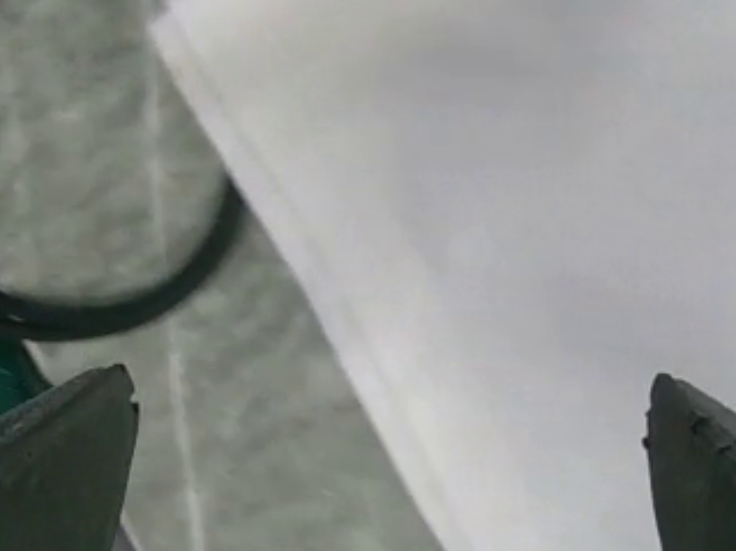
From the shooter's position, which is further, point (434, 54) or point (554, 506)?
point (554, 506)

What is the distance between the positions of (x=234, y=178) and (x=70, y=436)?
14.8cm

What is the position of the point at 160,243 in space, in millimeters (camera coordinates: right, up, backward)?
(-56, 9, -277)

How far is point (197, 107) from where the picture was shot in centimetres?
26.5

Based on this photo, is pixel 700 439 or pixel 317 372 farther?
pixel 317 372

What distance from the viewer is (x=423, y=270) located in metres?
0.264

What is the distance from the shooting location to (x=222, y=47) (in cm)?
25.8

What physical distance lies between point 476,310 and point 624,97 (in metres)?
0.067

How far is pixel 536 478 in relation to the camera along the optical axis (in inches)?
10.67

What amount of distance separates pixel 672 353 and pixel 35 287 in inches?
6.95

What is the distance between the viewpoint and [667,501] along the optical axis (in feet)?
0.434

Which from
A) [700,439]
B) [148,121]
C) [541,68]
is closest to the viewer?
[700,439]

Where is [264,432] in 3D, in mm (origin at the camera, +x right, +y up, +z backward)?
(-29, -45, -285)

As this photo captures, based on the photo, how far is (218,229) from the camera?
26.2 cm

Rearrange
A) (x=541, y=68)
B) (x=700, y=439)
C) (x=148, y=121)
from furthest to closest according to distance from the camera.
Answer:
1. (x=148, y=121)
2. (x=541, y=68)
3. (x=700, y=439)

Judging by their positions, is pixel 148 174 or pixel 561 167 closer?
pixel 561 167

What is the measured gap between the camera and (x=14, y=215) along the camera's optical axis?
28.3 centimetres

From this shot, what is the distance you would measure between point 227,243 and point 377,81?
0.188 ft

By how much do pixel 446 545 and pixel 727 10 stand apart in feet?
0.530

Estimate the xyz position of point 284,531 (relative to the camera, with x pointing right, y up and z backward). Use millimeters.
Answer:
(-24, -75, -292)

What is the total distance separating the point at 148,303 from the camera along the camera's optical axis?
10.71 inches

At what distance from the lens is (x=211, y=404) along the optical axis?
287 mm

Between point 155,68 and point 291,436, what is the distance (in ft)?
0.353
